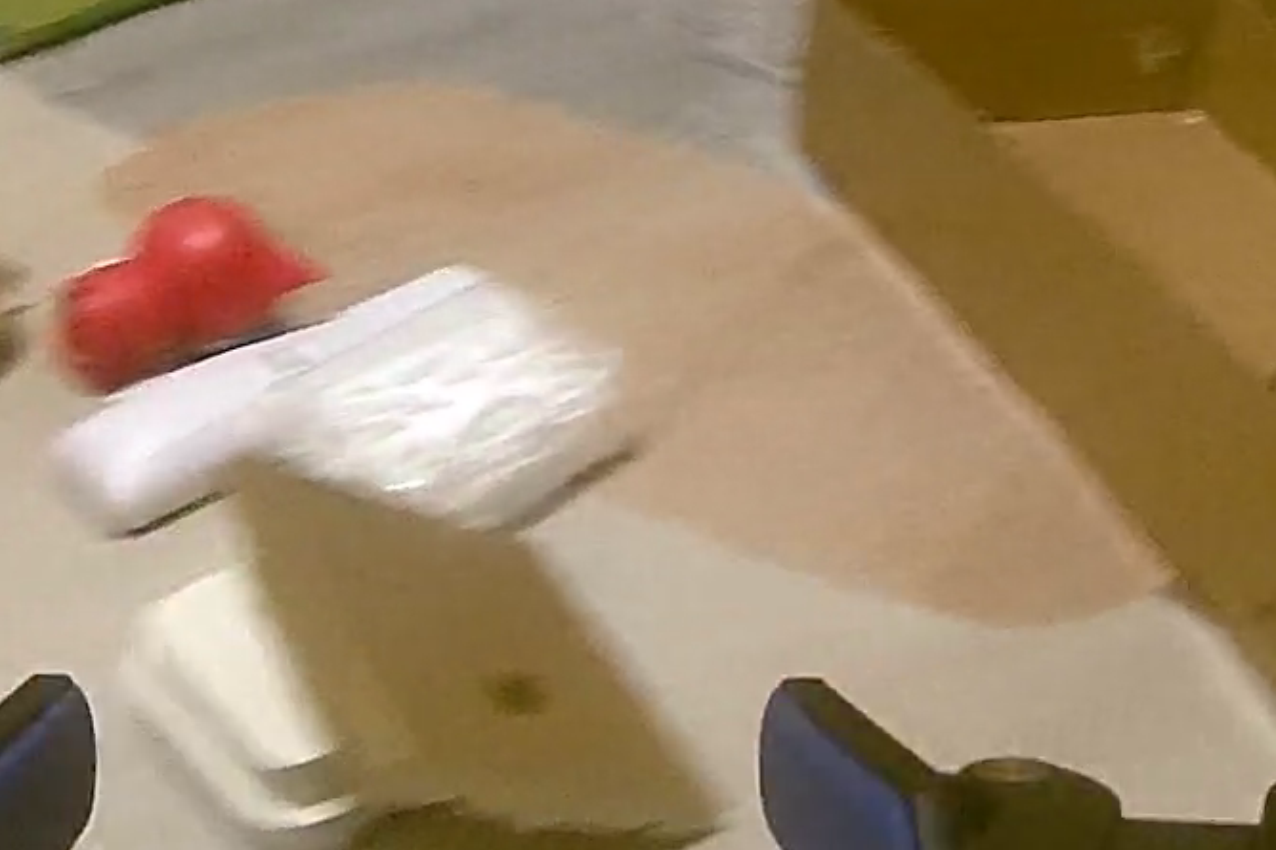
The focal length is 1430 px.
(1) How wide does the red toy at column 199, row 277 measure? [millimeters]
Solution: 37 millimeters
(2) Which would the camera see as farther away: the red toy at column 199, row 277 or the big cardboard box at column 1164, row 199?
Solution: the big cardboard box
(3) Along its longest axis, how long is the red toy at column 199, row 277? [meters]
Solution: 0.067 meters
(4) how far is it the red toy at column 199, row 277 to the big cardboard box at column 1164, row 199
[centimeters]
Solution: 36.2 centimeters
